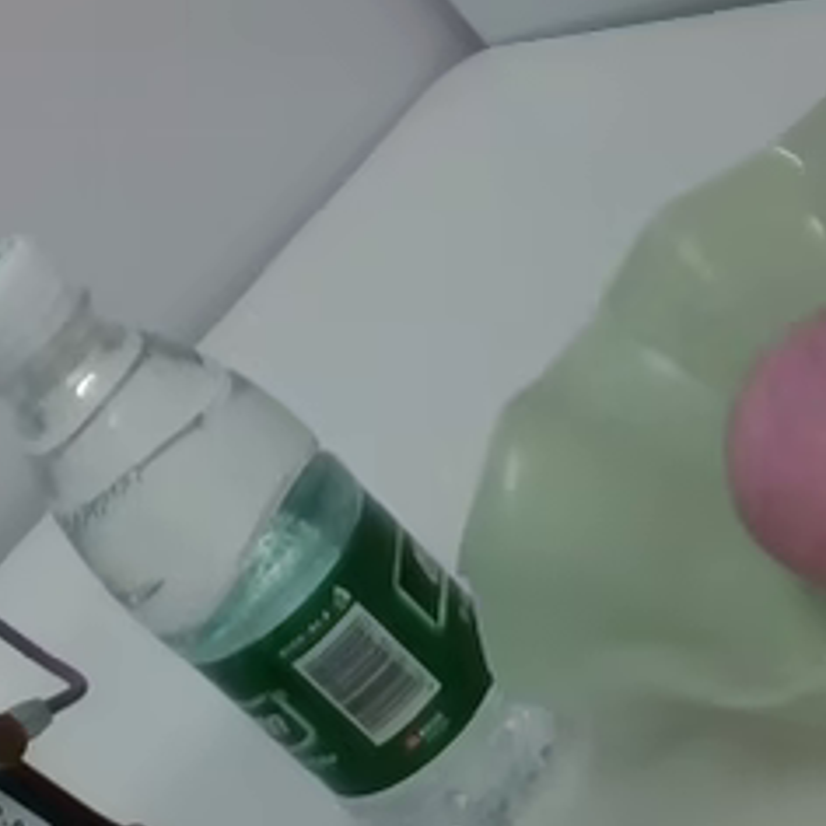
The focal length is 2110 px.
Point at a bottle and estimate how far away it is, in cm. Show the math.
Position in the image: (204, 505)
Endpoints: (156, 636), (334, 457)
Size in pixels = √((334 - 156)² + (636 - 457)²) = 252 px
Physical size ≈ 5.7 cm
Distance = focal length · physical size / size in pixels = 2110 · 5.7 / 252 = 47.7 cm
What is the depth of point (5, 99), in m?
0.874
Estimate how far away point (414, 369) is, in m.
0.749
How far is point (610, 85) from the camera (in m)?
0.813
